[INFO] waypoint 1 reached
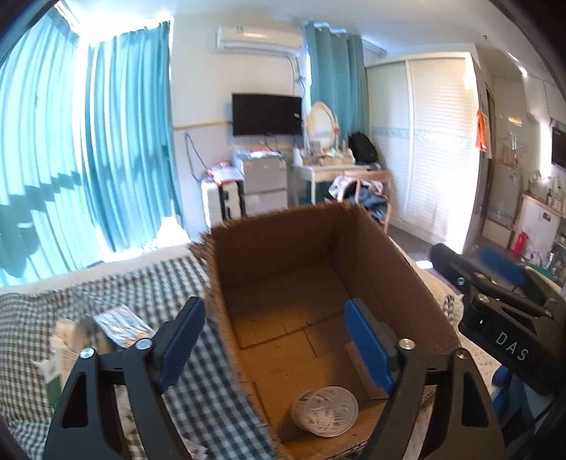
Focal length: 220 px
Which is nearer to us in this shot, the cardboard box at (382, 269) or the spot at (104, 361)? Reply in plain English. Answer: Of the two, the cardboard box at (382, 269) and the spot at (104, 361), the one nearest the camera is the spot at (104, 361).
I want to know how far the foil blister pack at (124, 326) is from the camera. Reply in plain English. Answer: By my estimate, the foil blister pack at (124, 326) is 0.8 ft from the camera.
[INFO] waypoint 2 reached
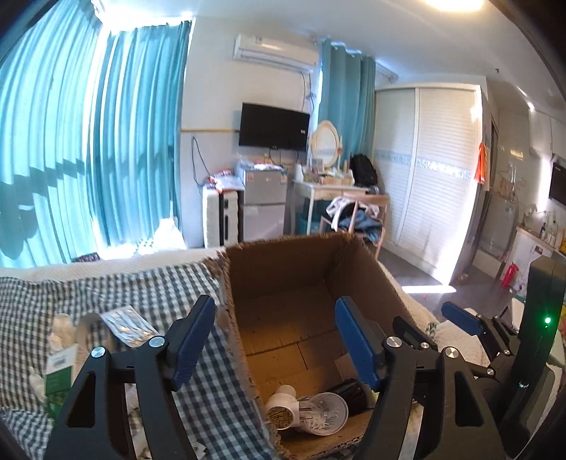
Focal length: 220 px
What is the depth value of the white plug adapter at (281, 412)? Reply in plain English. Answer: The distance between the lens and the white plug adapter at (281, 412) is 0.6 ft.
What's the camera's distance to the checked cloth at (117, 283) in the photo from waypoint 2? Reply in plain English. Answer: The checked cloth at (117, 283) in the photo from waypoint 2 lies at roughly 1.2 ft from the camera.
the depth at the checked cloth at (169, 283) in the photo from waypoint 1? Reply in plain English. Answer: The z-distance from the camera to the checked cloth at (169, 283) in the photo from waypoint 1 is 1.2 ft.
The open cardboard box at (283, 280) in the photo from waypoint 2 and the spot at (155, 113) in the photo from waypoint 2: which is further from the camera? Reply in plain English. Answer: Of the pair the open cardboard box at (283, 280) in the photo from waypoint 2 and the spot at (155, 113) in the photo from waypoint 2, the one farther out is the spot at (155, 113) in the photo from waypoint 2.
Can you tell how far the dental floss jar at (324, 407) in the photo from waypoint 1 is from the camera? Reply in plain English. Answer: By my estimate, the dental floss jar at (324, 407) in the photo from waypoint 1 is 0.6 ft from the camera.
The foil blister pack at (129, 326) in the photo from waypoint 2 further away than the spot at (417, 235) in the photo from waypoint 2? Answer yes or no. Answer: No.
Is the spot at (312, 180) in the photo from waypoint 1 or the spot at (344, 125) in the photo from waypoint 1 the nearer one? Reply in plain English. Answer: Between the spot at (312, 180) in the photo from waypoint 1 and the spot at (344, 125) in the photo from waypoint 1, the one closer to the camera is the spot at (312, 180) in the photo from waypoint 1.
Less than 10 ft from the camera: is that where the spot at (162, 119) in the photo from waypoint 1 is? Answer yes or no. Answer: Yes.
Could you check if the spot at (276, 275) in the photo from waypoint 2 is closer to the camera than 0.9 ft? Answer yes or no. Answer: No.
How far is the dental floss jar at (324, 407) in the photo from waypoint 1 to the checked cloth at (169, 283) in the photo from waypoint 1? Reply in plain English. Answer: The distance separating the dental floss jar at (324, 407) in the photo from waypoint 1 and the checked cloth at (169, 283) in the photo from waypoint 1 is roughly 1.1 ft.
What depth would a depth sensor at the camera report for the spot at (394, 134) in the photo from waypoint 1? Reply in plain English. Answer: The estimated depth of the spot at (394, 134) in the photo from waypoint 1 from the camera is 6.6 ft.
